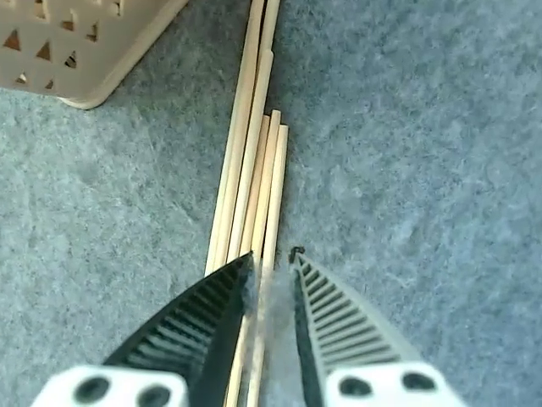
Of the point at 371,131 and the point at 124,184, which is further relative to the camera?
the point at 124,184

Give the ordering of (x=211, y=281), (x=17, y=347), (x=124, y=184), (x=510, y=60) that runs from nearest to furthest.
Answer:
(x=211, y=281) < (x=510, y=60) < (x=124, y=184) < (x=17, y=347)

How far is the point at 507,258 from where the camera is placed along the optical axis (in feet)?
0.568

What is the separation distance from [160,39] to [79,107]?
0.057m

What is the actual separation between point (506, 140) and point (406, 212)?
0.052 m

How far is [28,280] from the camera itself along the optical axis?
8.88 inches

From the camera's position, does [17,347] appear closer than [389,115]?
No

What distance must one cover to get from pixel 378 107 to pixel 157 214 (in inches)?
4.88

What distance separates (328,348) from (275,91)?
13.1 cm

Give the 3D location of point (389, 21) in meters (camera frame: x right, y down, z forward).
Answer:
(0.053, -0.081, 0.172)

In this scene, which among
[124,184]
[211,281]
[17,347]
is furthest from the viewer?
[17,347]

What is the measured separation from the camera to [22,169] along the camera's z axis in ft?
0.716

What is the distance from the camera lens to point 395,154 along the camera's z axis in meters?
0.177

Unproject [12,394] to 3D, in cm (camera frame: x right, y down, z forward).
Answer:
(-16.2, 12.0, 23.8)

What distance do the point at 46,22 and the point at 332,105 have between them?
12.0cm

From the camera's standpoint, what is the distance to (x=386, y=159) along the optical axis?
0.178m

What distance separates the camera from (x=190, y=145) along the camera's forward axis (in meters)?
0.197

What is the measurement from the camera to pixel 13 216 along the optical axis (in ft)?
0.731

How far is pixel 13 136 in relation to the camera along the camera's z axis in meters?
0.217

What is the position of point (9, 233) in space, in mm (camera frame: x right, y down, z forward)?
(-153, 18, 225)

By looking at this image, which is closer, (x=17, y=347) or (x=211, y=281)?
(x=211, y=281)

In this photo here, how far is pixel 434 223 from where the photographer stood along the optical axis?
0.582 feet

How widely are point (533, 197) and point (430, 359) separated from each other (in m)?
0.088
